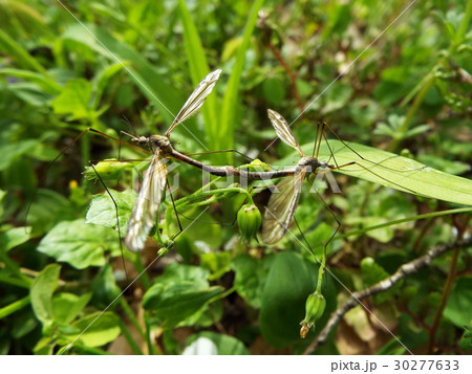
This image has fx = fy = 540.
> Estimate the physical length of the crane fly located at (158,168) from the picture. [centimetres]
3.5
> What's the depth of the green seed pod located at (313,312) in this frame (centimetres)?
9.8
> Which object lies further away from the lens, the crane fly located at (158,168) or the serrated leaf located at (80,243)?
serrated leaf
